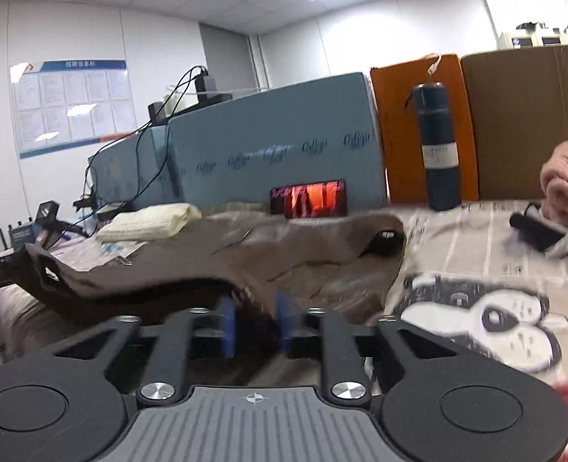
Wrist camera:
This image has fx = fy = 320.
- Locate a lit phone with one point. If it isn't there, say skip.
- x=310, y=199
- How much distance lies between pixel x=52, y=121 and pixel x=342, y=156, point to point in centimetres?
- 229.4 cm
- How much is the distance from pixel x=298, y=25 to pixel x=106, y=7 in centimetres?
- 264.6 cm
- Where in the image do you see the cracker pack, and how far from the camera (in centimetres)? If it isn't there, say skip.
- skip
